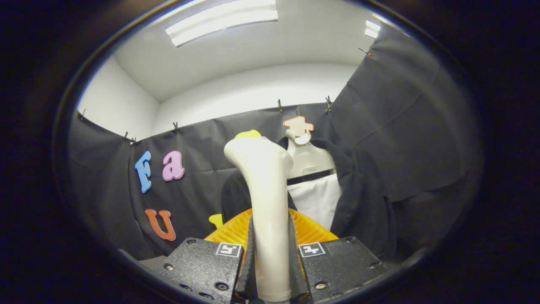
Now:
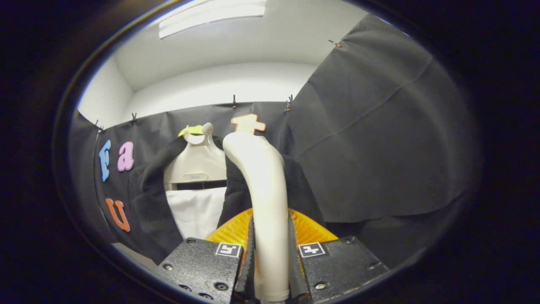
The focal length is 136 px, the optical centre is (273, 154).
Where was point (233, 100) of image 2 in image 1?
[279, 104]
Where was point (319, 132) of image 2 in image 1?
[365, 129]
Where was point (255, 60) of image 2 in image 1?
[281, 63]
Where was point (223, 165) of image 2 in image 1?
[331, 159]
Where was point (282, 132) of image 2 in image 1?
[328, 131]
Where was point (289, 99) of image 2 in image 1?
[327, 100]
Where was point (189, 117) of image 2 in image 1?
[240, 122]
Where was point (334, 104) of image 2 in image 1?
[375, 105]
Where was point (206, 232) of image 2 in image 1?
[329, 212]
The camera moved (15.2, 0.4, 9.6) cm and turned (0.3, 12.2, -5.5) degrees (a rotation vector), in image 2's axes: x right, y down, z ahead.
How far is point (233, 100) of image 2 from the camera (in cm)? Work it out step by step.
Match in image 1: (279, 104)
Lens distortion: too large to triangulate
Estimated depth ≈ 83.9 cm
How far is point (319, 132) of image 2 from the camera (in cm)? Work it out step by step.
Match in image 1: (365, 129)
Lens distortion: too large to triangulate
Estimated depth ≈ 56.0 cm
